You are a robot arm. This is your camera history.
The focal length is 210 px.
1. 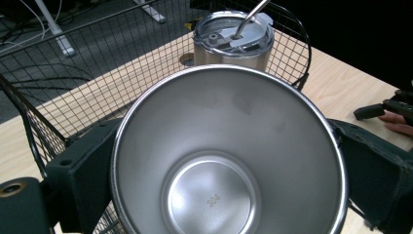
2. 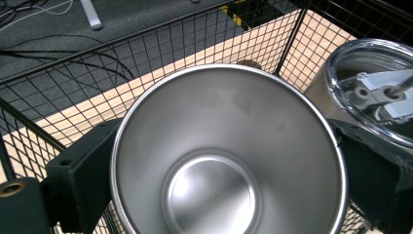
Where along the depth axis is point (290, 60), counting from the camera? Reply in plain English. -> 38.9 cm from the camera.
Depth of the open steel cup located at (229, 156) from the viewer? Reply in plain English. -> That's 11.5 cm.
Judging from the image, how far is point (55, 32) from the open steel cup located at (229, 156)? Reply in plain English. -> About 167.7 cm, straight-line.
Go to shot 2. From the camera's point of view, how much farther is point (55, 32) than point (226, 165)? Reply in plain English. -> 123.3 cm, approximately.
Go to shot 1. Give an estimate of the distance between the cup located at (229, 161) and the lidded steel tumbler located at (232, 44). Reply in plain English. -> Roughly 14.4 cm in a straight line.
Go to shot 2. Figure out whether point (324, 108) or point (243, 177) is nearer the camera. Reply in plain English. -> point (243, 177)
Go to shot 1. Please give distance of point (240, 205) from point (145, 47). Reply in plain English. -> I'd say 161.9 cm.
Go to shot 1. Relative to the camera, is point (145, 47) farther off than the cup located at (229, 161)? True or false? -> True.
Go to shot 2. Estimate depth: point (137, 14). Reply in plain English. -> 148.6 cm.
